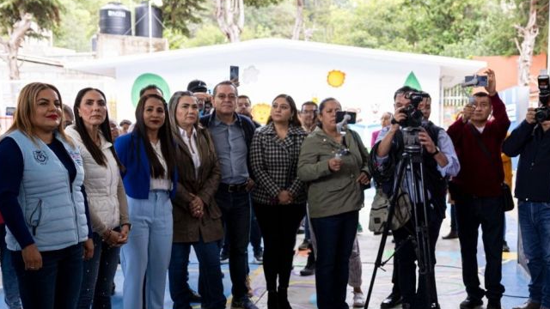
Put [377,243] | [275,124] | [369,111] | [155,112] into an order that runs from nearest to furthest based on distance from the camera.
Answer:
1. [155,112]
2. [275,124]
3. [377,243]
4. [369,111]

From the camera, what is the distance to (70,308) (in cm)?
338

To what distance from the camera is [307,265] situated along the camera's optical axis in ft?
21.9

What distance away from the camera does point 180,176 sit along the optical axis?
4490 mm

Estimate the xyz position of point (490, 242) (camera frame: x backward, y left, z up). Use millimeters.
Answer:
(-5065, -1893, -776)

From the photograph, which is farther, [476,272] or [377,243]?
[377,243]

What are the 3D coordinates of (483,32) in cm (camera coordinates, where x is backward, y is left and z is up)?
(-3061, -1103, 649)

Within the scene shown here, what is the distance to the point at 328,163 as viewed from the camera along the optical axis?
451 centimetres

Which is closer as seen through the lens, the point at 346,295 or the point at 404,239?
the point at 404,239

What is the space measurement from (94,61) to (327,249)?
44.5ft

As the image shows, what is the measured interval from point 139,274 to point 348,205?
5.29 feet

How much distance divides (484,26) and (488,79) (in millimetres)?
28233

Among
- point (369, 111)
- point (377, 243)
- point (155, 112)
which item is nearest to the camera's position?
point (155, 112)

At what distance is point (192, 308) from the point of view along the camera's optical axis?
4.90 m

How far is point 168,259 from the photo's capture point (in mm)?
4229

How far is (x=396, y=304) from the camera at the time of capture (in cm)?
529

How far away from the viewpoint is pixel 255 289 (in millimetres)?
6047

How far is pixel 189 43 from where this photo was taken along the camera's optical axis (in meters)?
48.7

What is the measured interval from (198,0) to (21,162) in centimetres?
2521

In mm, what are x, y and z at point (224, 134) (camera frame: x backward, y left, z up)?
(-5083, 419, 170)

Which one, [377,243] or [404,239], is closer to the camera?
[404,239]

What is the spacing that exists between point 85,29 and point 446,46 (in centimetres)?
3709

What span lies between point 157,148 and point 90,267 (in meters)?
0.98
